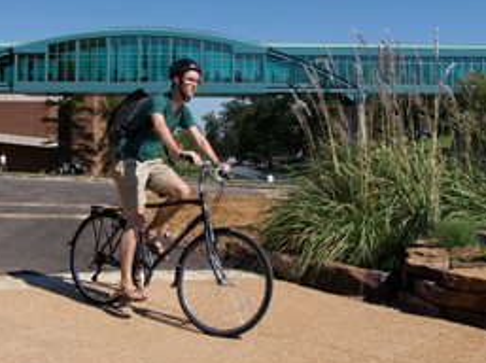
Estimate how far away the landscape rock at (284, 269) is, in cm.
629.3
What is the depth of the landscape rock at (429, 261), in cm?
514.5
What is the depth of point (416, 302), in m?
5.158
